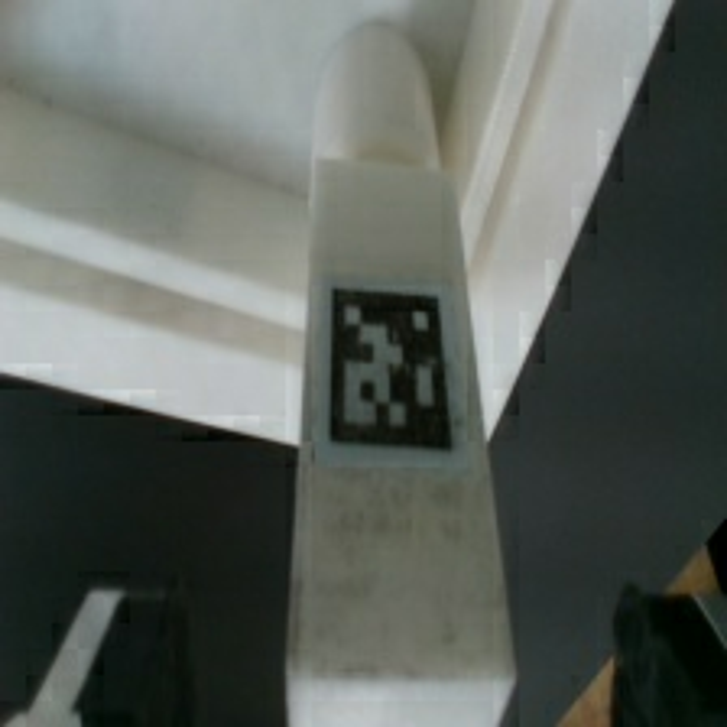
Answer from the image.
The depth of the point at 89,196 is 5.2 inches.
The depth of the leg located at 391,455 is 3.2 inches.
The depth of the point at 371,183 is 4.2 inches.
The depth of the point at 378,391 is 3.4 inches.
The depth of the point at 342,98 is 5.0 inches.
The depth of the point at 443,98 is 5.6 inches.
